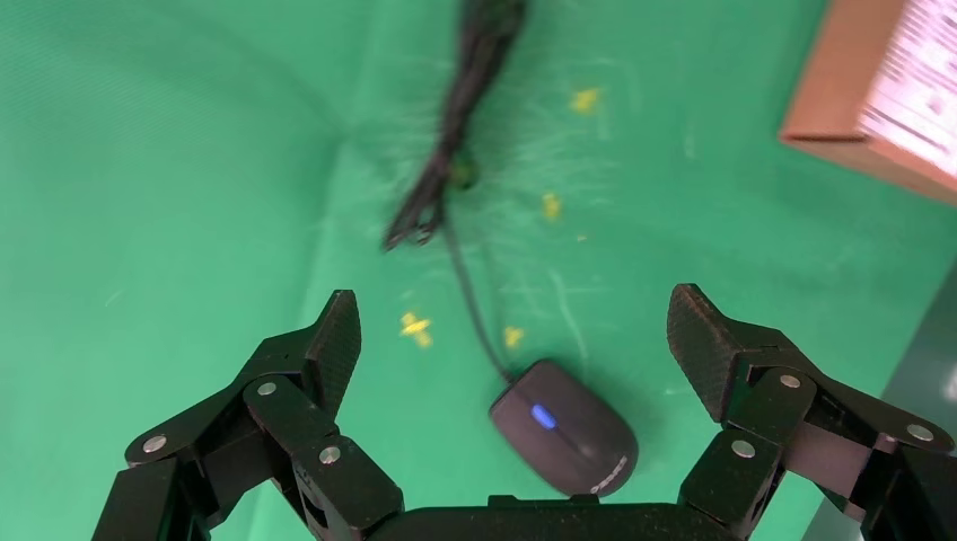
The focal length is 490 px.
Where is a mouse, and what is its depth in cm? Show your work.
Location: (565, 428)
Endpoints: (532, 468), (602, 399)
Span in the image = √((602 − 532)² + (468 − 399)²) = 98 px
Real span ≈ 5.9 cm
Distance from the camera = focal length × real span / span in the image = 490 × 5.9 / 98 = 29.5 cm
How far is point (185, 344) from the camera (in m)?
0.24
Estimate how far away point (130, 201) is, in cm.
21.8
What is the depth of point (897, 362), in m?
0.38
